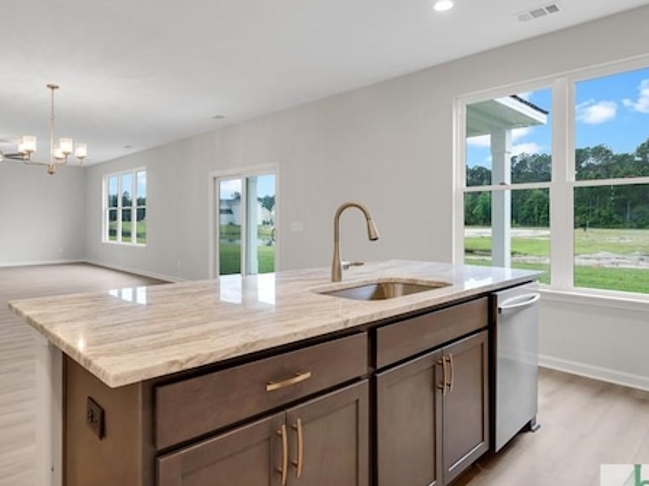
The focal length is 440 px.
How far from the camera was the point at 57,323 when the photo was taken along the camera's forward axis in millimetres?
1215

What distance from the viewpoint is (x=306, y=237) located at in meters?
5.64

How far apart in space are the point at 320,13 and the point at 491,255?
2.57 m

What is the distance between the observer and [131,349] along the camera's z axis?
1.00 m

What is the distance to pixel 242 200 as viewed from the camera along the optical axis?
264 inches

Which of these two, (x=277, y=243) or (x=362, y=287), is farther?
(x=277, y=243)

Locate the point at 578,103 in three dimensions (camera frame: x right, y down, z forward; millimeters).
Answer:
(1998, -1118, 3601)

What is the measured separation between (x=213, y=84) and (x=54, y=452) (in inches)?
163

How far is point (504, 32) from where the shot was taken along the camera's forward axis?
3.55m

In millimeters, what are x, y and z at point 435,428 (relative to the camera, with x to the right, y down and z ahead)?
(425, 725, 1803)

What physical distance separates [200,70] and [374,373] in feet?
12.2

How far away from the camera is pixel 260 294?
1.78m

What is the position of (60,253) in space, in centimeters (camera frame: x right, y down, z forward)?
(-700, 29, 1096)

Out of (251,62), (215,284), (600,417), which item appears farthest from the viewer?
(251,62)

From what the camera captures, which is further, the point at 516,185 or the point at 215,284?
the point at 516,185

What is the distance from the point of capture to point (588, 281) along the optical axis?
143 inches

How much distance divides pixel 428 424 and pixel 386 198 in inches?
125

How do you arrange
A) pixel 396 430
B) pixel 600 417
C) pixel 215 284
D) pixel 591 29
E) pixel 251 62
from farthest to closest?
pixel 251 62 → pixel 591 29 → pixel 600 417 → pixel 215 284 → pixel 396 430

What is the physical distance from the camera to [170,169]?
315 inches

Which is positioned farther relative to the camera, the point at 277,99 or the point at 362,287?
the point at 277,99

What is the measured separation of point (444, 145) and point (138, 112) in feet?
13.3

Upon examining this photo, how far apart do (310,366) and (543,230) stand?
3164 millimetres

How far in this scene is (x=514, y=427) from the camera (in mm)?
2400
